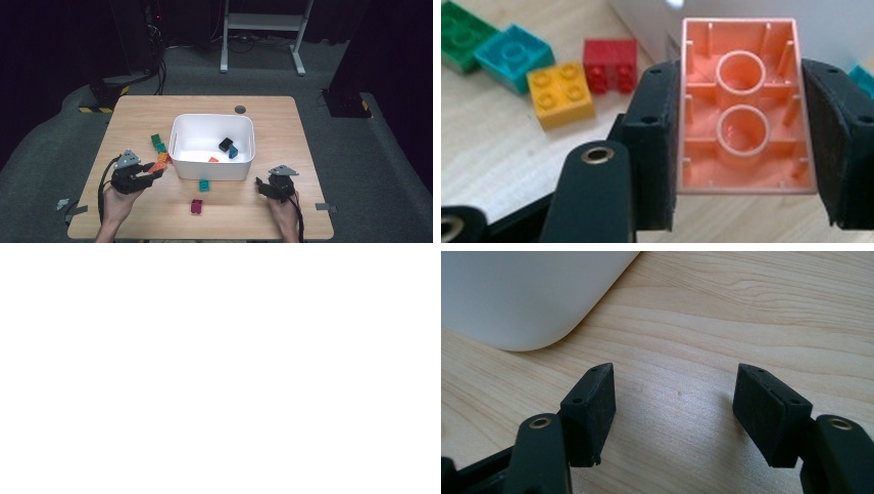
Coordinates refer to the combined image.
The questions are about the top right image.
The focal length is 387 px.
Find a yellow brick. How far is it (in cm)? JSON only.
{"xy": [560, 92], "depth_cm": 22.5}
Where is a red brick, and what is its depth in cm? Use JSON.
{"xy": [610, 64], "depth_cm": 22.6}
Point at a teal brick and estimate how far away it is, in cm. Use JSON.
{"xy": [514, 53], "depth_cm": 24.0}
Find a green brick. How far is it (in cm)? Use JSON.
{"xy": [450, 34], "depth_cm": 23.7}
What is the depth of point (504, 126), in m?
0.229
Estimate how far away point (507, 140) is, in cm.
22.5
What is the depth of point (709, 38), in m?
0.108
